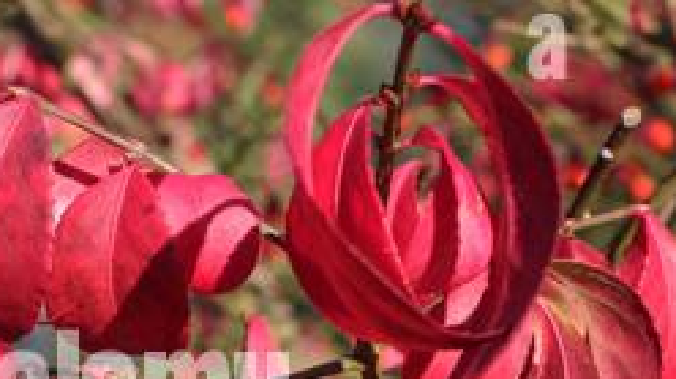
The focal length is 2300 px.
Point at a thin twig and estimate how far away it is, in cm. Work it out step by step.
Position in the image: (603, 164)
Endpoints: (573, 227), (636, 107)
Span in the image = √((636 − 573)² + (227 − 107)²) = 136 px
Actual span ≈ 2.6 cm
Distance from the camera = focal length × actual span / span in the image = 2300 × 2.6 / 136 = 44.0 cm
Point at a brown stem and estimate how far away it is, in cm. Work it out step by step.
Position in the image: (118, 143)
Endpoints: (12, 85), (284, 238)
Span in the image = √((284 − 12)² + (238 − 85)²) = 312 px
Actual span ≈ 5.7 cm
Distance from the camera = focal length × actual span / span in the image = 2300 × 5.7 / 312 = 42.0 cm
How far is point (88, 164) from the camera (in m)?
0.424
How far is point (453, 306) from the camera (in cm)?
40.9
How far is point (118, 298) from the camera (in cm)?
41.0
